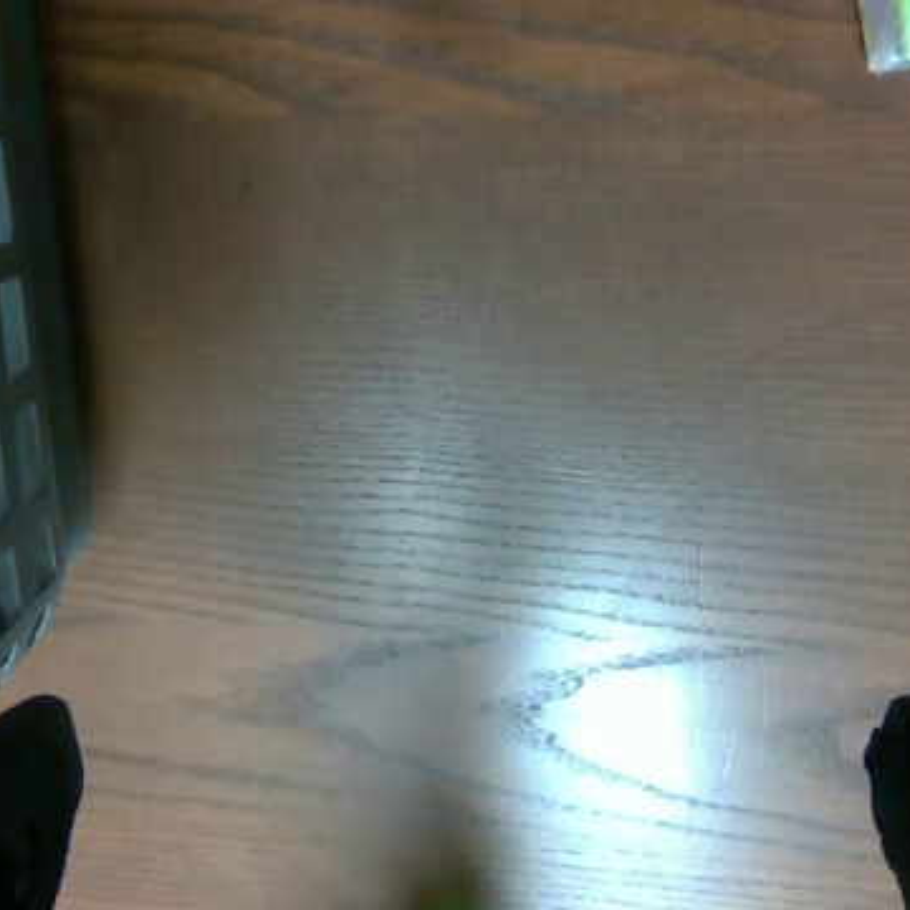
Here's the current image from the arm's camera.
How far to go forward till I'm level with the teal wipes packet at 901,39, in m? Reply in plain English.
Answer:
The gripper's remaining advance to be level with the teal wipes packet at 901,39 is 0.162 m.
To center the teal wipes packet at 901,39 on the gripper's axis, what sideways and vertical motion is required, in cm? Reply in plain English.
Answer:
To center the teal wipes packet at 901,39 on the tool axis, the gripper moves 11.1 cm to the right and 7.7 cm up.
